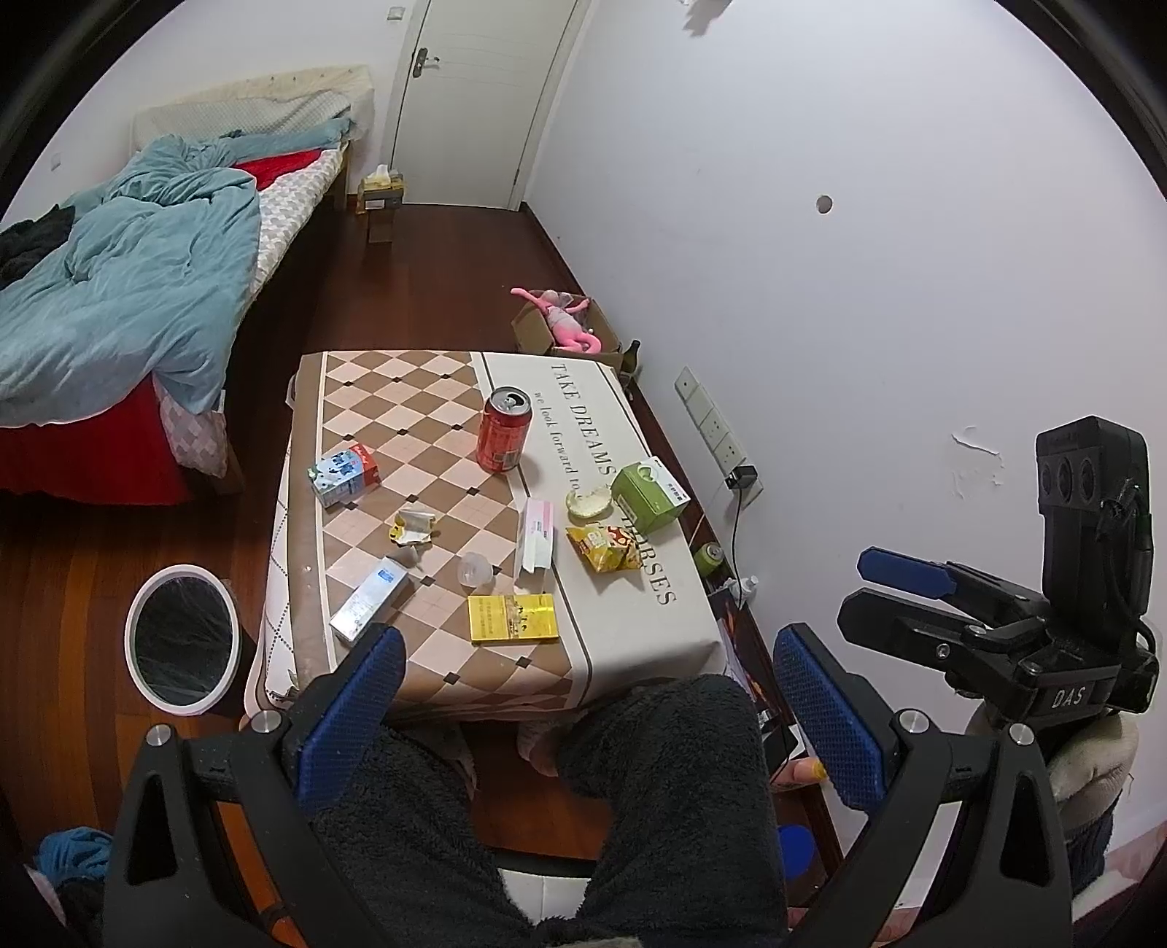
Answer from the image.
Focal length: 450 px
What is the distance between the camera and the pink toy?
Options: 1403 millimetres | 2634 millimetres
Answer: 1403 millimetres
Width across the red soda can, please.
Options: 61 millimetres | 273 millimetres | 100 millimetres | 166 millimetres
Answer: 61 millimetres
